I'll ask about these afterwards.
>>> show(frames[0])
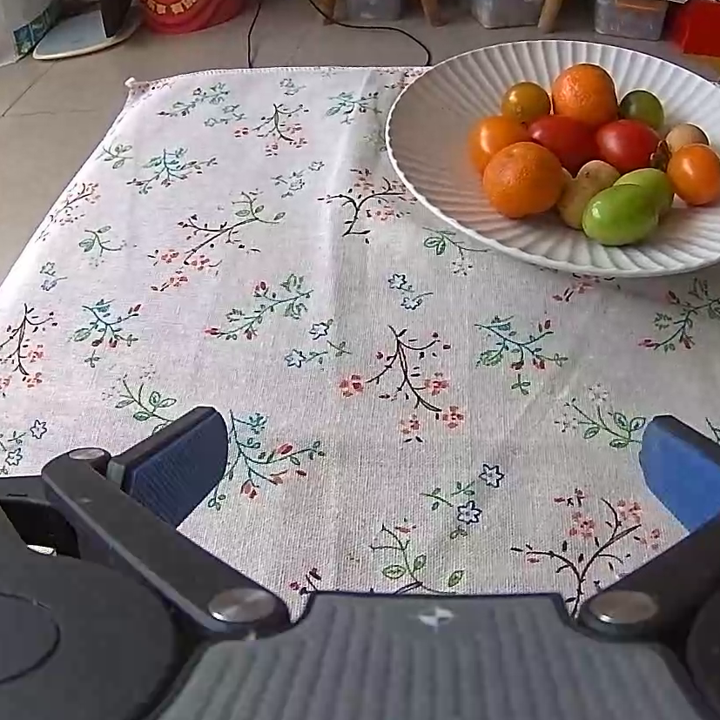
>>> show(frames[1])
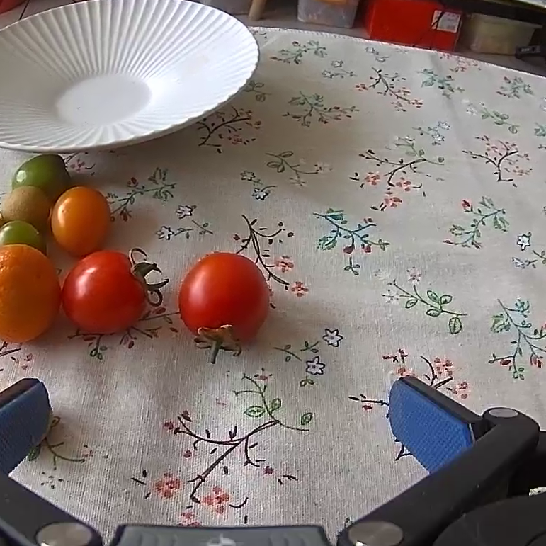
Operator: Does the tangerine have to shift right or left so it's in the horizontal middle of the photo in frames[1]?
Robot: right
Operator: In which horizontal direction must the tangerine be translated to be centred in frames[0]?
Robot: left
